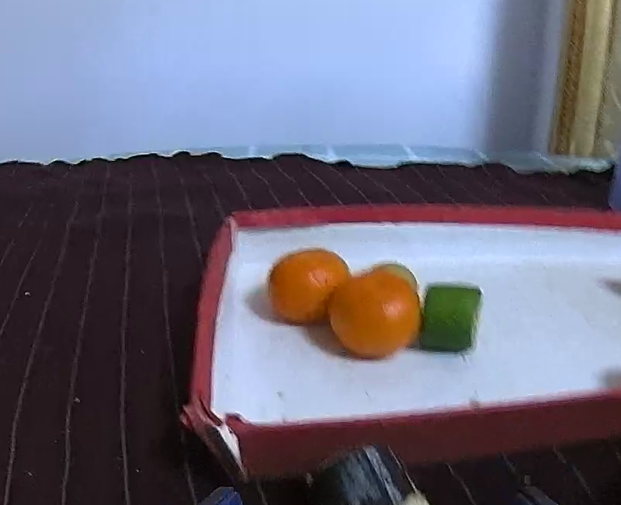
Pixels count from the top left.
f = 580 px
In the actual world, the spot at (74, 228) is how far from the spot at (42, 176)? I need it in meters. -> Around 0.189 m, point to point.
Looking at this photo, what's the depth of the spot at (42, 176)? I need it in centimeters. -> 58.0 cm.
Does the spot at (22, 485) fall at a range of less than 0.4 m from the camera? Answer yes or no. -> Yes.
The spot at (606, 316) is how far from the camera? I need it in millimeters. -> I'd say 305 mm.
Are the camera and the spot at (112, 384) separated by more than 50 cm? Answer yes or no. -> No.
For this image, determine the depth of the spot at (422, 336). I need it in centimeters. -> Close to 26.9 cm.
